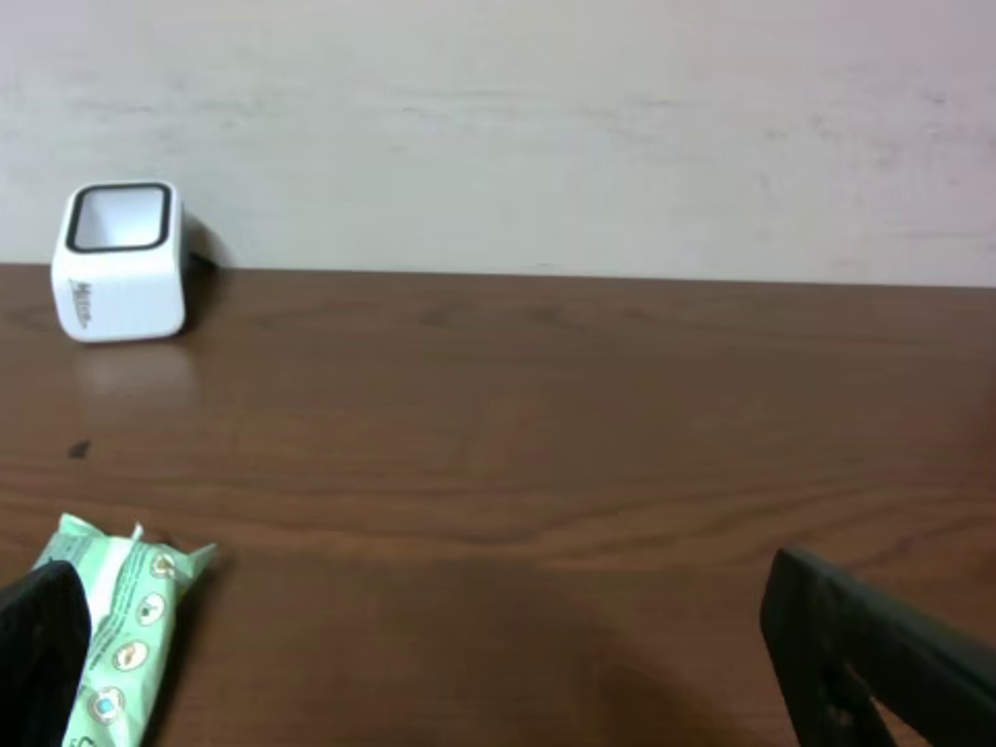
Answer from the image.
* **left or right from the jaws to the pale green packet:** left
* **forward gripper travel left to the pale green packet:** 13.4 cm
